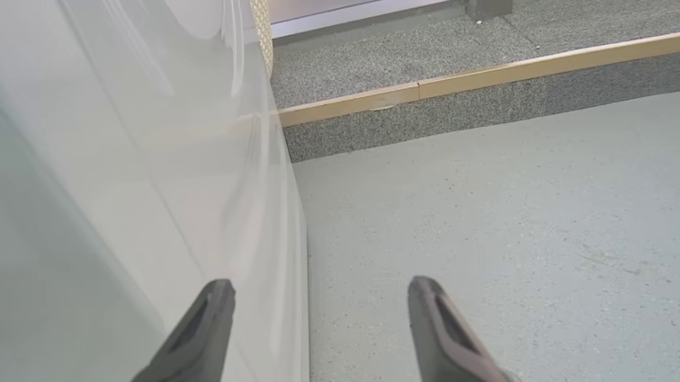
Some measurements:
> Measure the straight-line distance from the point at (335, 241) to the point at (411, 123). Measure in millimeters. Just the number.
268
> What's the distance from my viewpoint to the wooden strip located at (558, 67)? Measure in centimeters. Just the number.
75.0
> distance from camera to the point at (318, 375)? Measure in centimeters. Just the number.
48.5
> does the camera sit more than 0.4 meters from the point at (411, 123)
Yes.
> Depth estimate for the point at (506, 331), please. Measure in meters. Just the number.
0.495
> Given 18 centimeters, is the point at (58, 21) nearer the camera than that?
Yes.
